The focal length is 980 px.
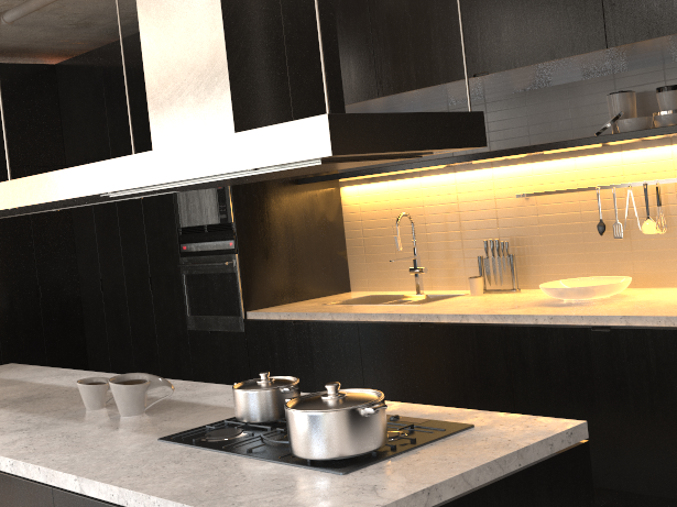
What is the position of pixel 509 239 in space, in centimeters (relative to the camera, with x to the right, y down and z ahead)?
(108, -9, 615)

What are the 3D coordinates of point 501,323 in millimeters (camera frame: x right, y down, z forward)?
(835, 360, 5016)

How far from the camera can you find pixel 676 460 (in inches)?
172

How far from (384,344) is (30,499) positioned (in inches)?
119

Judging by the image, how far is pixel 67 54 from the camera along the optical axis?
847 cm

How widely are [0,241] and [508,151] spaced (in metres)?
4.24

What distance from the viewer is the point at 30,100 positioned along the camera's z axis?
26.0ft

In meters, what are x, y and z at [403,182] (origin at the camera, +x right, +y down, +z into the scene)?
(0.45, -0.50, 6.75)

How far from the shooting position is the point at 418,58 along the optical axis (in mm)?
5199

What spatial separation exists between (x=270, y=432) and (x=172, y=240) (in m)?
4.38

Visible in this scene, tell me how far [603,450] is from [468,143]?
2.71 m

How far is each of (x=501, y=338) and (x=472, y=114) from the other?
2.75 meters

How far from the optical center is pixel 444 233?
6538 mm

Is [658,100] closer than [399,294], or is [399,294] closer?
[658,100]

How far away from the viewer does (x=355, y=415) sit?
243cm

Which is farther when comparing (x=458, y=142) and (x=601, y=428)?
(x=601, y=428)

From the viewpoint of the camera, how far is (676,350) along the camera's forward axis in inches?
170

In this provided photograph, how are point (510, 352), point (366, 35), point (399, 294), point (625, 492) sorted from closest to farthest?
point (625, 492) < point (510, 352) < point (366, 35) < point (399, 294)

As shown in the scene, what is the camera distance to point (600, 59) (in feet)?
15.7

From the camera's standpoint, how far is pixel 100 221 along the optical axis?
7799 mm

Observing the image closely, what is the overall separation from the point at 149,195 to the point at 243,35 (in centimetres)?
116

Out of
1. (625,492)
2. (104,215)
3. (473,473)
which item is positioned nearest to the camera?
(473,473)
